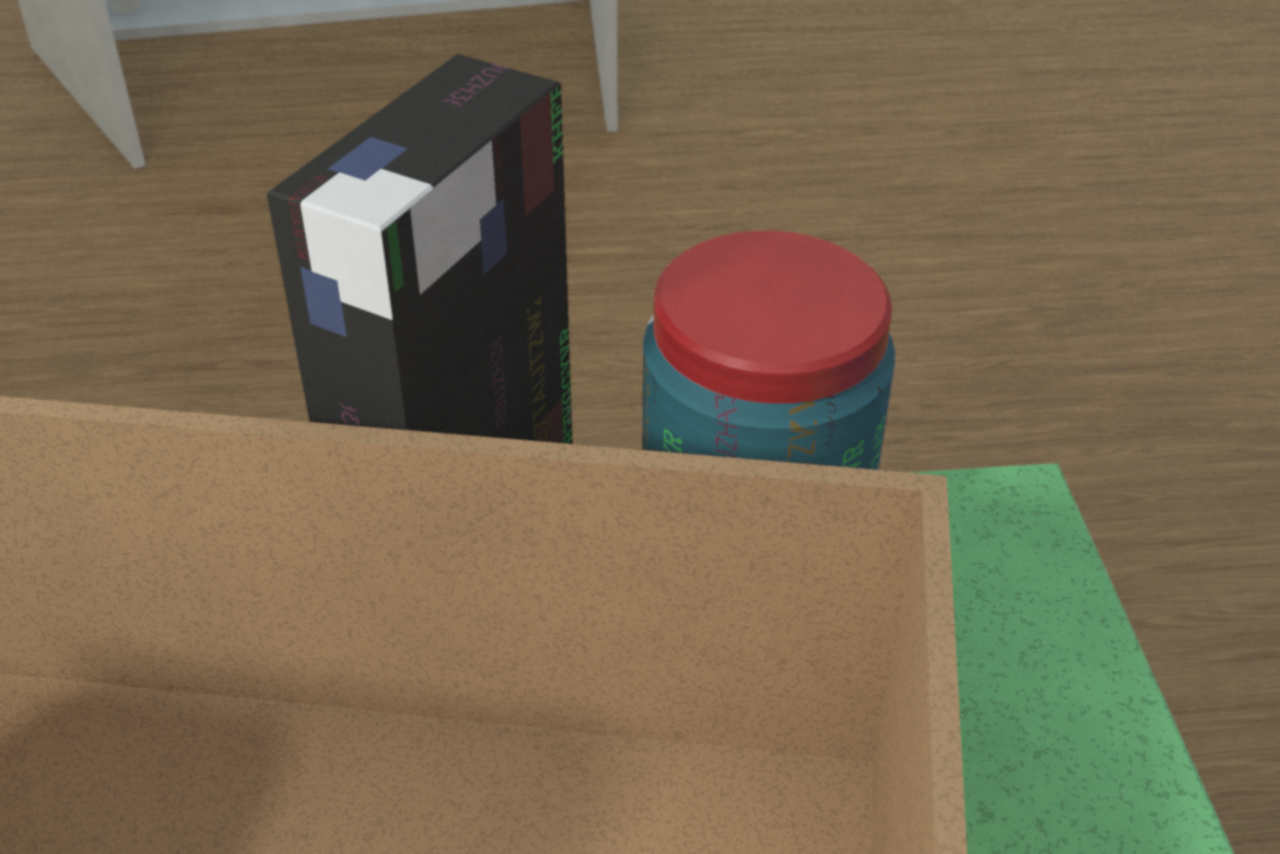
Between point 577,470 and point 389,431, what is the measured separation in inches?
2.07

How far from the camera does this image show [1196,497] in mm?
1445

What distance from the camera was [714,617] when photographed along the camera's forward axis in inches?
16.79

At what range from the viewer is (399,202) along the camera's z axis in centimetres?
37.4

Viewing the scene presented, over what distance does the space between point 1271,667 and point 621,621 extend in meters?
1.03

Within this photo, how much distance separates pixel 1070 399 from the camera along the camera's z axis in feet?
5.10

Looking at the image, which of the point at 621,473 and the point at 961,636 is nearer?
the point at 621,473

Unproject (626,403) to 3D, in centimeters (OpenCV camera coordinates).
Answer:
(-1.4, -2.5, 154.6)

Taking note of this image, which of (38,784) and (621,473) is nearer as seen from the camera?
(621,473)

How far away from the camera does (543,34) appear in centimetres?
217.4

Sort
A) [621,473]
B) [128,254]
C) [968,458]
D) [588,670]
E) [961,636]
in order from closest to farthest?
[621,473] → [588,670] → [961,636] → [968,458] → [128,254]

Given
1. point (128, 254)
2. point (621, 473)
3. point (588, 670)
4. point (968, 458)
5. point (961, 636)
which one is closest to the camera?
point (621, 473)

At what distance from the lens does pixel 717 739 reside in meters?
0.46

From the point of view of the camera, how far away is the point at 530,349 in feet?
1.51

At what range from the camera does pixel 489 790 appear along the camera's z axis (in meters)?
0.45

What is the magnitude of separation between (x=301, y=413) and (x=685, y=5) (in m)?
1.04

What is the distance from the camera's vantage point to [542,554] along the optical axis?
41.8cm

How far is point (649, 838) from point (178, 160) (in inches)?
64.85

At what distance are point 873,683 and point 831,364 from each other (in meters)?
0.10

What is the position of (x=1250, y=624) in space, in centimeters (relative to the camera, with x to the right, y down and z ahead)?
(54.6, 17.7, 132.2)

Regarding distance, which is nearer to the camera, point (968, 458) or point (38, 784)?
point (38, 784)

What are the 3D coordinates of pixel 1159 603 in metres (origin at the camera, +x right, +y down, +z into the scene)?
(0.471, 0.160, 1.340)

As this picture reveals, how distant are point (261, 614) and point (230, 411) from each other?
1.13 meters
